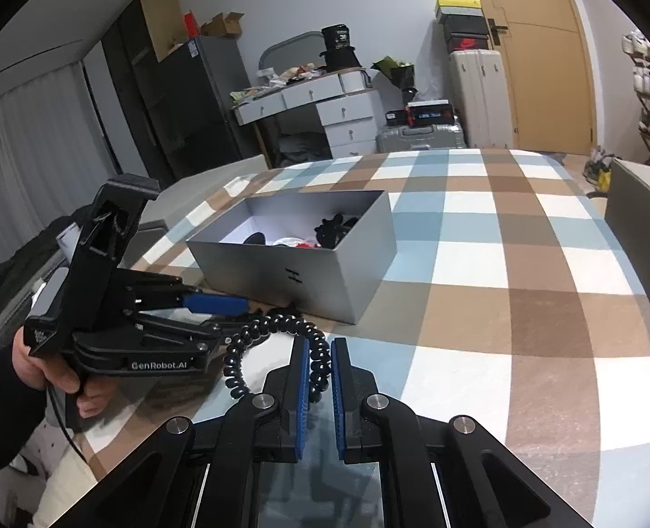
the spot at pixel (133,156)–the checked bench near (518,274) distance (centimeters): 330.8
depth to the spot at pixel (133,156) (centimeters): 235.0
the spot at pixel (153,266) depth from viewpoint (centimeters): 42.1
